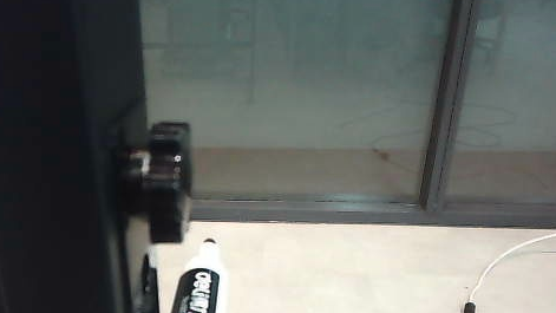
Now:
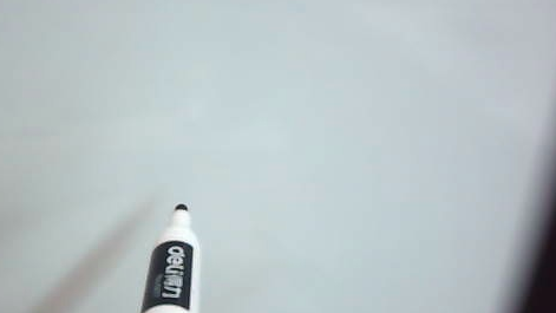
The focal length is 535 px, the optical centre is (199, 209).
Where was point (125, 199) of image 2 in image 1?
out of view
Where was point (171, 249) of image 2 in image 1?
moved
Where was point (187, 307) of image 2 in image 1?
moved
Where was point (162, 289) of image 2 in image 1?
moved
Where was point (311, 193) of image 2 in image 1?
out of view
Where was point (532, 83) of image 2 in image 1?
out of view
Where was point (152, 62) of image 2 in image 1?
out of view
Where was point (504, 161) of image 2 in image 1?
out of view
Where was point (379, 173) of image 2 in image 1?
out of view
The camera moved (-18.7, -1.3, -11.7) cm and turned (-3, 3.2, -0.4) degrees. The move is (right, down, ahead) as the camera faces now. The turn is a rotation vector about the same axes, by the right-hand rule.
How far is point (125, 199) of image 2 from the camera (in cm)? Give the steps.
In image 1: out of view, so can't triangulate
Depth ≈ 21.6 cm
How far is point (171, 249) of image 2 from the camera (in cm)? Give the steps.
In image 1: it moved, so can't triangulate
Depth ≈ 14.5 cm
